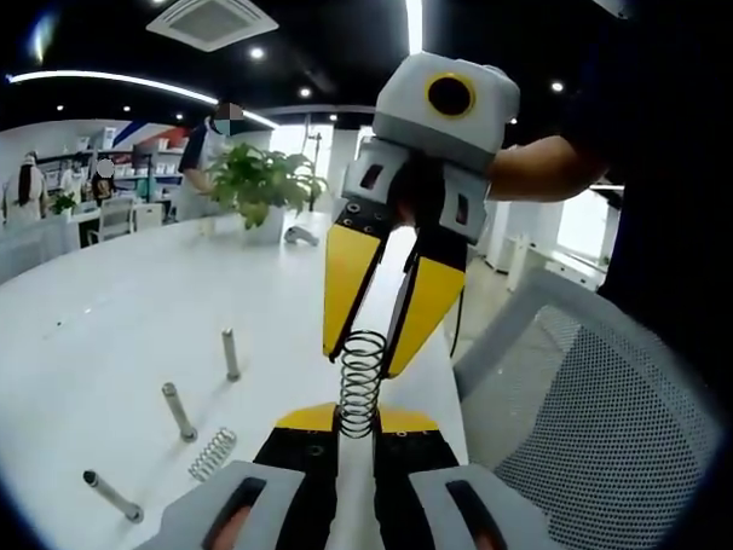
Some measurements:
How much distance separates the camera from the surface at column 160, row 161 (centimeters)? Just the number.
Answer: 303.7
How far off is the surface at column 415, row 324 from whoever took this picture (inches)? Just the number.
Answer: 3.4
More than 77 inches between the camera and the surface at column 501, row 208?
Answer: yes
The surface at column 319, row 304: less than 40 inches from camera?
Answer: yes
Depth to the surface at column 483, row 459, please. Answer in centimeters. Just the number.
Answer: 18.0
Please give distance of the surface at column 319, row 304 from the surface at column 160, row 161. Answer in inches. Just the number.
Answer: 190.3
